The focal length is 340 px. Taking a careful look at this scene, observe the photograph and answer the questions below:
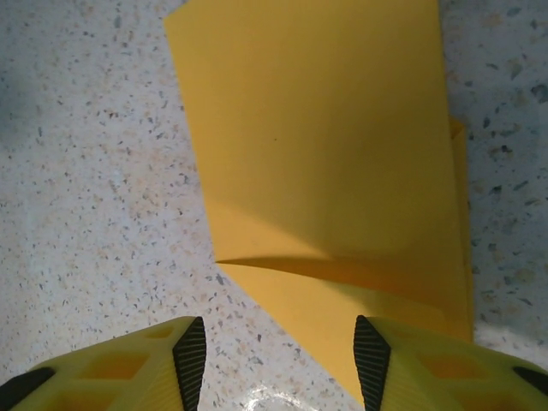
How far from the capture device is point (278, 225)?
124 mm

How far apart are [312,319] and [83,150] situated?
0.14m

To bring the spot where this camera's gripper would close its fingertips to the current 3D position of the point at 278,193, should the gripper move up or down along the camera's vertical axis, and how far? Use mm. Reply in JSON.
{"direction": "up", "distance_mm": 40}

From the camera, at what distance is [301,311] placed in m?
0.13

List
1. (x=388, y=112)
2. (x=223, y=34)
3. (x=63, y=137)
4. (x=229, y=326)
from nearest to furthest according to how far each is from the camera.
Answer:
(x=388, y=112) → (x=223, y=34) → (x=229, y=326) → (x=63, y=137)

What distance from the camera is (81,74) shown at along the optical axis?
0.16 meters

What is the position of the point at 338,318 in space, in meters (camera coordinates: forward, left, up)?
(0.120, -0.023, -0.039)

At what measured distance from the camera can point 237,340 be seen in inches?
5.81

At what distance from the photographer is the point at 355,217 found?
0.357 ft

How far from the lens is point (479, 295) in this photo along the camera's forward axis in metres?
0.10

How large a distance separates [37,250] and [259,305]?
0.17m

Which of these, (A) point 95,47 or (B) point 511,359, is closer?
(B) point 511,359

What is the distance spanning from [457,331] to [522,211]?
4.0 cm

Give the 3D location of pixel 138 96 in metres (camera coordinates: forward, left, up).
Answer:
(0.145, 0.059, 0.049)

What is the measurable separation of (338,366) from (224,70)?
0.12 meters

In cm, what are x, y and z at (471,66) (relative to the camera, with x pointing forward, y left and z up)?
(8.7, -5.1, 3.7)

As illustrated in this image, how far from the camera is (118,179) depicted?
0.533 feet

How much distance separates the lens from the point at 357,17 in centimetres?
9.6

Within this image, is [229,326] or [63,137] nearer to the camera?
[229,326]

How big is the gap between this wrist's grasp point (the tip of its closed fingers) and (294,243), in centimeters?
3.8

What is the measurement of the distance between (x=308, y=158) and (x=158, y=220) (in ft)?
0.27

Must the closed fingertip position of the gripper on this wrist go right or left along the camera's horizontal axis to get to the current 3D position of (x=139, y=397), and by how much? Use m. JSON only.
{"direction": "left", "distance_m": 0.024}

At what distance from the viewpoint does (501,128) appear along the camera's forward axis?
0.09m

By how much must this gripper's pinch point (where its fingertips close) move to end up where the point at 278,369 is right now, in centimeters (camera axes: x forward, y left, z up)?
(4.7, 0.0, -3.3)

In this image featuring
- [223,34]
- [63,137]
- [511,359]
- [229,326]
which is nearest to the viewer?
[511,359]

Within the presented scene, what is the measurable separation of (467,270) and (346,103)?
0.06 m

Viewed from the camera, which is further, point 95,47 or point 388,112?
point 95,47
